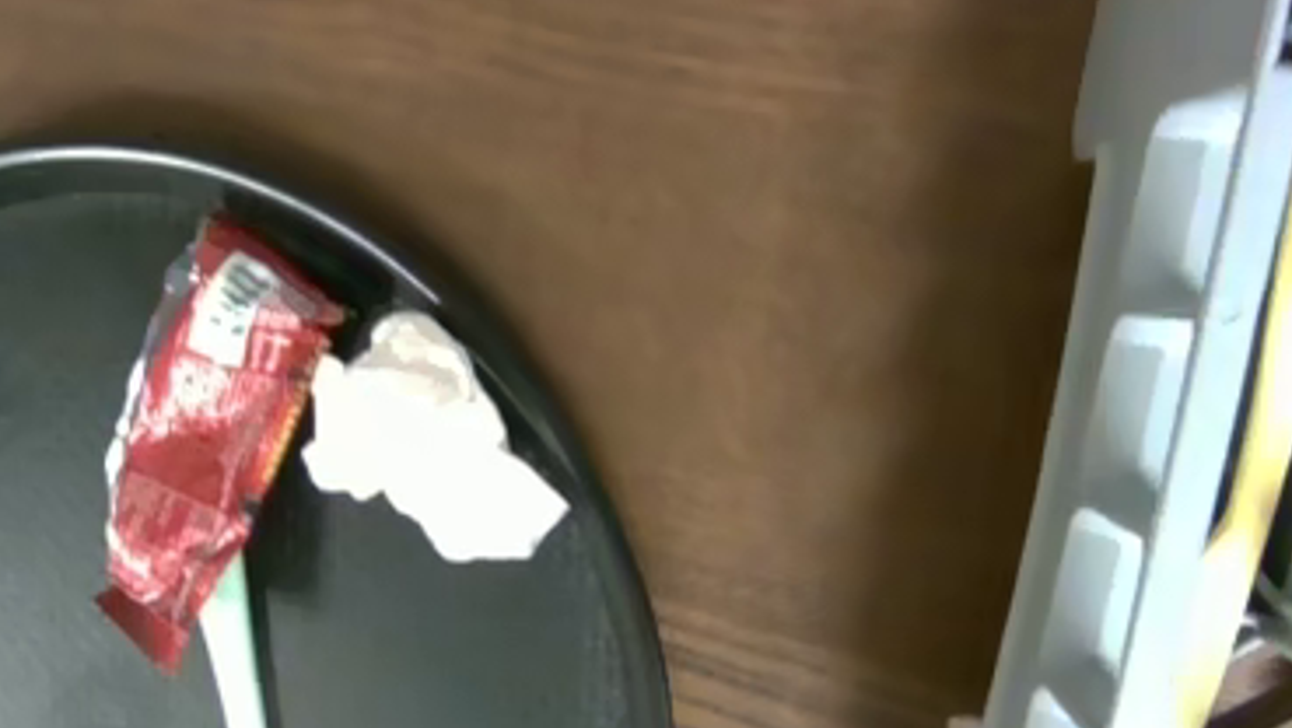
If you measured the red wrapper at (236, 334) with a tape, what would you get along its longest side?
Roughly 0.123 m
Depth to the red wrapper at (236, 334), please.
Roughly 0.327 m
